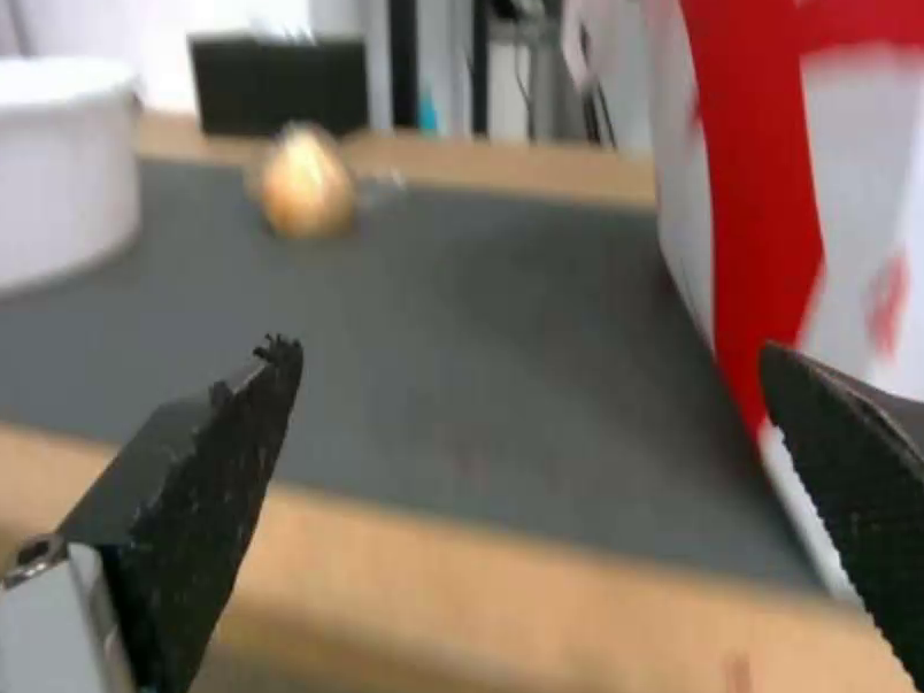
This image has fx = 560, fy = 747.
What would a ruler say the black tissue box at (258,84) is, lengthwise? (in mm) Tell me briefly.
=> I'd guess 226 millimeters.
